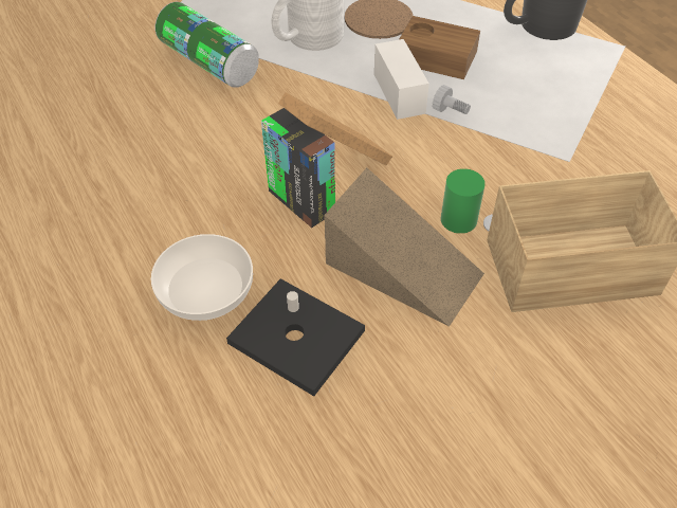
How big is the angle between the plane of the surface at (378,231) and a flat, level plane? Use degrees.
28°

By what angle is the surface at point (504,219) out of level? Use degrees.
90°

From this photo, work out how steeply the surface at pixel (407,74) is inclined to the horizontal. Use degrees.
0°

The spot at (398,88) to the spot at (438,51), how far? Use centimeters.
9.7 cm

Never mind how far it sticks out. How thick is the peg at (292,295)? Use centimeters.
1.0 cm

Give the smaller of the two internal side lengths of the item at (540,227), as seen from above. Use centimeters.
8.3 cm

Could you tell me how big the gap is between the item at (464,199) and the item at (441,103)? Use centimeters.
12.8 cm

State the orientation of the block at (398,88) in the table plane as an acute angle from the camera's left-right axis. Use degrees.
74°

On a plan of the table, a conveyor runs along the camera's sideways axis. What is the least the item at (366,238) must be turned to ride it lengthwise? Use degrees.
33°

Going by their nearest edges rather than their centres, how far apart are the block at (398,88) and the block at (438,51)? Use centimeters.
0.8 cm

